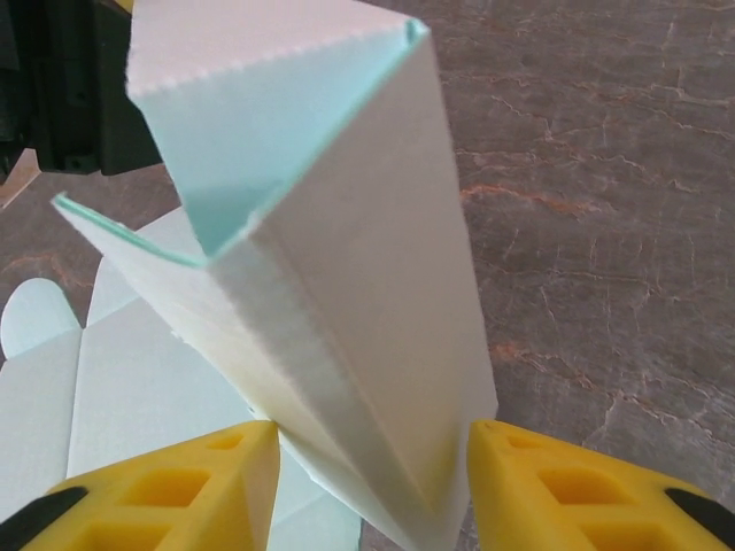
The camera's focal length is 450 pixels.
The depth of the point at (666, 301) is 24.0 cm.
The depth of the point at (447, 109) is 34.7 cm.
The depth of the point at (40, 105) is 15.0 cm.
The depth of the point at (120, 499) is 6.2 cm.
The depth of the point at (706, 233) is 24.5 cm.
